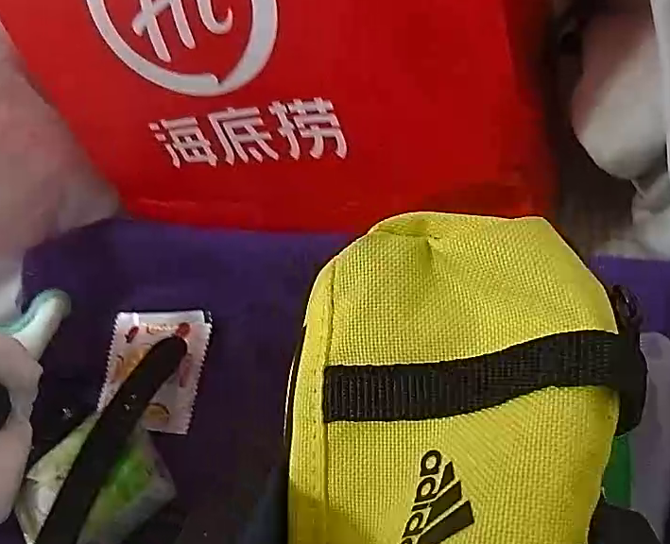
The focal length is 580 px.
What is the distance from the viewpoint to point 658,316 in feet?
0.630

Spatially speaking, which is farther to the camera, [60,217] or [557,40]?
[60,217]

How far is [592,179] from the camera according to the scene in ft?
0.895

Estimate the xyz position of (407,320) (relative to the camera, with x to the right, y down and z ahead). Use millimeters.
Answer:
(14, 9, 109)

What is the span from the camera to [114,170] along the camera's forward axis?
29.5cm

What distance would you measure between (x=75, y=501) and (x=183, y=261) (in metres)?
0.134

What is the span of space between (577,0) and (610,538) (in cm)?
22.4

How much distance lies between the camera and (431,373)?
102 millimetres

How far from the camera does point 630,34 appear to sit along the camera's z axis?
19.0cm

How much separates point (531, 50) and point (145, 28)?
0.148 meters

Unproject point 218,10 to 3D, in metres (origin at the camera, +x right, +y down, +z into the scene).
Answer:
(-0.044, -0.093, 0.190)

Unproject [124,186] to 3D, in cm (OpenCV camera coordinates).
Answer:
(-11.7, -4.7, 30.4)

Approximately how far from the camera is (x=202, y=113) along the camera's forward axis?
0.767 feet

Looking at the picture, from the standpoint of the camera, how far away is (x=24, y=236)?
30.7cm

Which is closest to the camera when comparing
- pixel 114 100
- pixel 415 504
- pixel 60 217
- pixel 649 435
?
pixel 415 504

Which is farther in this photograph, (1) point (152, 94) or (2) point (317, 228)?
(2) point (317, 228)

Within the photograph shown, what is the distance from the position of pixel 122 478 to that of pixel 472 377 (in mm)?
179

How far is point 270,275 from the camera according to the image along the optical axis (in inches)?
10.87

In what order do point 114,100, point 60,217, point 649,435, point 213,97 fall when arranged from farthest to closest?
point 60,217 > point 114,100 > point 213,97 > point 649,435

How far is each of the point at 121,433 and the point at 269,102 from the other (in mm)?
151

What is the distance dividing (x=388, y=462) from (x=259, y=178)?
179 millimetres

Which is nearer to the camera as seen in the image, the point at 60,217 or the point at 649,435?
the point at 649,435

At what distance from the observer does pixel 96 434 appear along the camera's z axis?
236 mm
